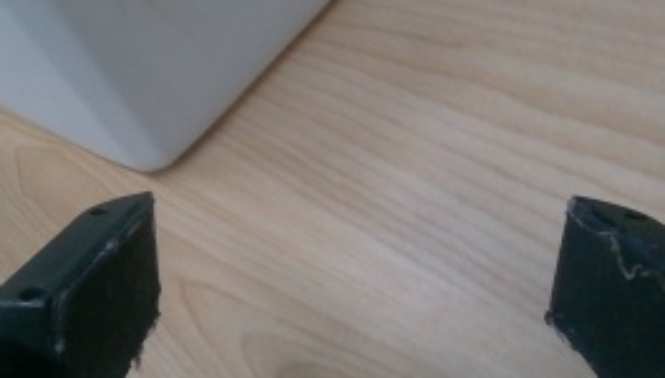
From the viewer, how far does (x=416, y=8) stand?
226mm

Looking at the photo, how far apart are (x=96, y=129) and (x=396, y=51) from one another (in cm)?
11.4

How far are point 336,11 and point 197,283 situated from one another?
5.37 inches

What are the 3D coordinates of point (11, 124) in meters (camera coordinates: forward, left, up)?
(0.256, 0.155, 0.031)

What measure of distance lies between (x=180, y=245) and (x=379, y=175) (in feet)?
0.227

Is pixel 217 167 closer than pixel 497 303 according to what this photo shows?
No

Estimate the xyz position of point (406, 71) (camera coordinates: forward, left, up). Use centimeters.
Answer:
(20.3, -2.7, 4.3)

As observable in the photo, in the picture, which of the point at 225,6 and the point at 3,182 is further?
the point at 3,182

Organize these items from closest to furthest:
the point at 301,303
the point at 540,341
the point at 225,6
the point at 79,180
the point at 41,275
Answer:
the point at 41,275, the point at 540,341, the point at 301,303, the point at 225,6, the point at 79,180

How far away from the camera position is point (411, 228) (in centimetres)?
16.0

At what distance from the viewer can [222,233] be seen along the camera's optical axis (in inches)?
6.98

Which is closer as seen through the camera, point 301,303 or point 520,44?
point 301,303

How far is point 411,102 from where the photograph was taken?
0.193m

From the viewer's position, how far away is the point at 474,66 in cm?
19.6

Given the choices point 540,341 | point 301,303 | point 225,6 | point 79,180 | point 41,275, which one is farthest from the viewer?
point 79,180

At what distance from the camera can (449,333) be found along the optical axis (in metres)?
0.137

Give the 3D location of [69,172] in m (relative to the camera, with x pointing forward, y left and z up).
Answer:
(0.220, 0.109, 0.007)

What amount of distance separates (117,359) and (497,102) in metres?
0.144

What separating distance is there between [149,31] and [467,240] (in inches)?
4.56

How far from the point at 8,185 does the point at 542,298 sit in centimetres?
21.1

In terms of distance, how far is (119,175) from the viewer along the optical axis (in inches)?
8.27

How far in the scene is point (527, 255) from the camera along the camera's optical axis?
14.5 cm

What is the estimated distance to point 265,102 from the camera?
0.701 feet
